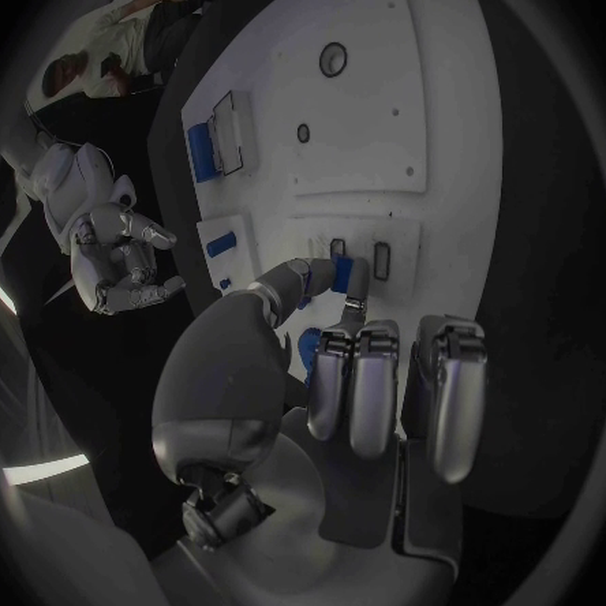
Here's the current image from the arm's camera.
Which is the closer of the two, the spot at (416, 317) or the spot at (212, 146)?
The spot at (416, 317)
What is the depth value of the spot at (294, 174)?
Approx. 145 mm
What depth does the camera see the spot at (255, 208) at?
Approx. 200 mm
Please determine whether the spot at (204, 247) is closer to the camera than the spot at (208, 184). Yes or no?
No
From the camera, how far is the spot at (367, 229)?
Approx. 127 mm
Give an estimate of the distance between the spot at (208, 184) and the spot at (255, 208).
Approx. 117 mm
